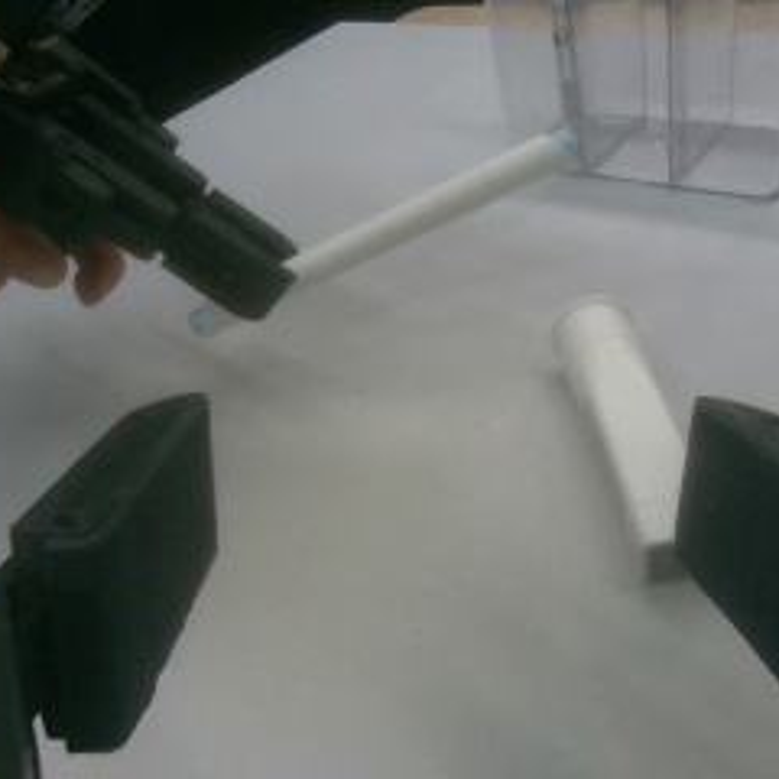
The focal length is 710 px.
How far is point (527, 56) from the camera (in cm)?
30.5
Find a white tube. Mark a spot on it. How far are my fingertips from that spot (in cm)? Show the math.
Where the fingertips would meet: at (438, 430), depth ≈ 11.2 cm
White tube: at (615, 387), depth ≈ 19.8 cm
Ahead = object depth - fingertip depth = 19.8 - 11.2 = 8.6 cm
Right of the fingertips ≈ 5.6 cm
Down from the fingertips ≈ -0.7 cm
Distance = sqrt(ahead^2 + right^2 + down^2) = sqrt(8.6^2 + 5.6^2 + (-0.7)^2) = 10.3 cm
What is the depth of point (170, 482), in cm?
8.1
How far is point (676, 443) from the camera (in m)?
0.180
